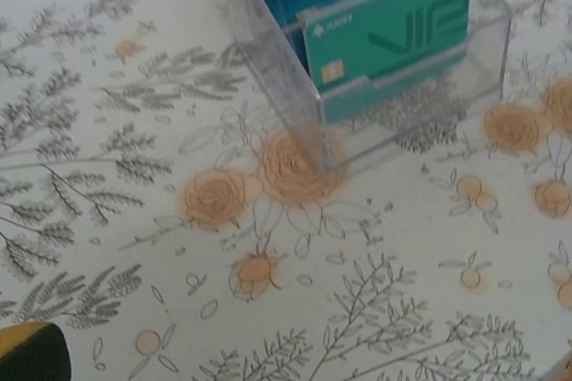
[request] For the next grasp on the teal credit card at (368,37), shift left or shift right? Reply in plain English.
[reply] Pretty sure it's right.
[request] How far do I need to slide sideways to line up with the small box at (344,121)? Reply in plain English.
[reply] Around 14 mm to the right.
[request] For the gripper to line up with the teal credit card at (368,37), what vertical move in the gripper frame is needed? Reply in plain English.
[reply] That's 19 mm up, gripper frame.
